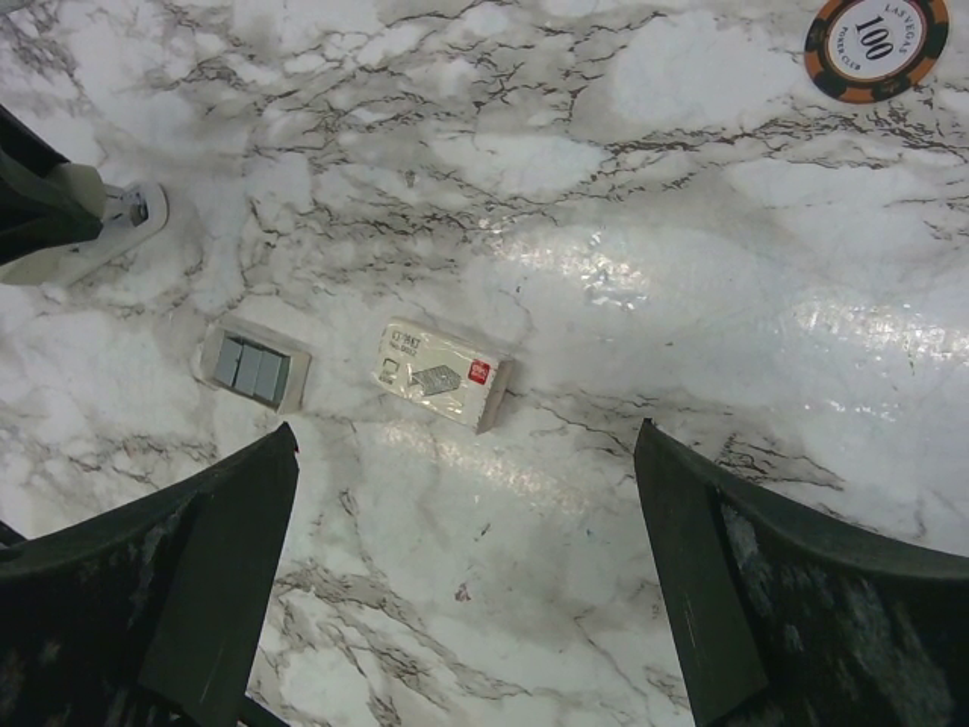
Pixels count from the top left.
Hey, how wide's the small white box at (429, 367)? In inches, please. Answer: I'd estimate 1.2 in.
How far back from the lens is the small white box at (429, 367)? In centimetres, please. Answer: Approximately 24.3 cm.
